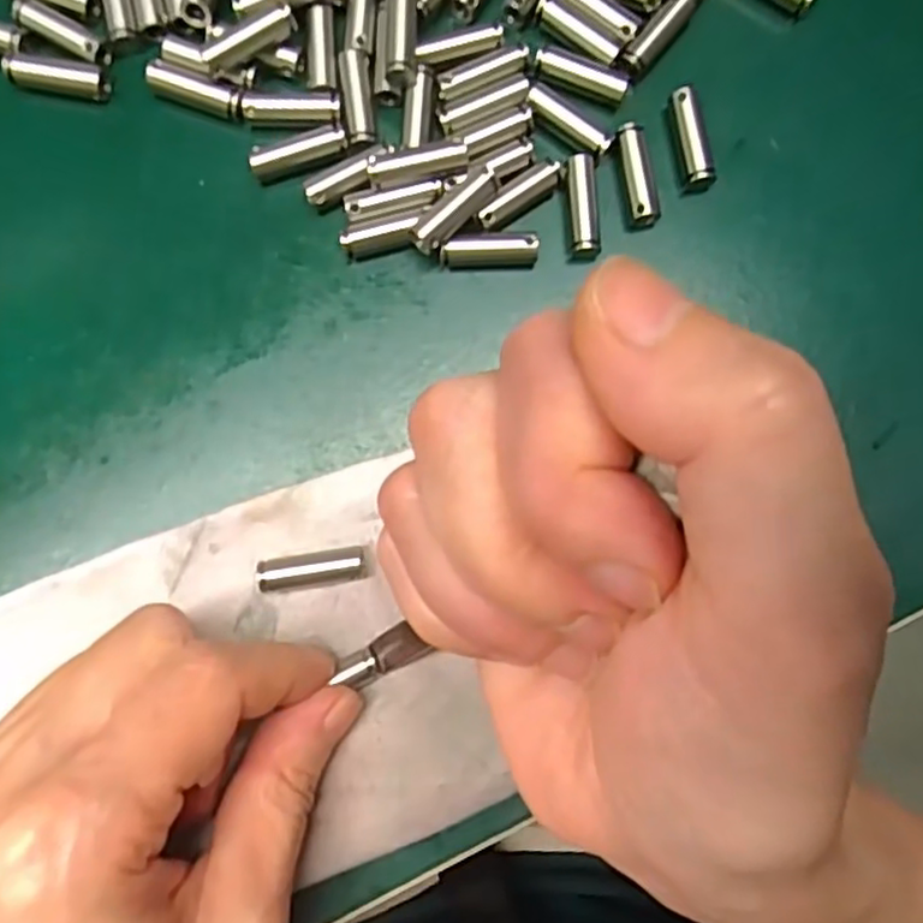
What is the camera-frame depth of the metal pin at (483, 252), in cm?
19.7
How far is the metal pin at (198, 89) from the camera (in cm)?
20.1
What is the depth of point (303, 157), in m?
0.196
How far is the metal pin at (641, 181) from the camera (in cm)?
20.1
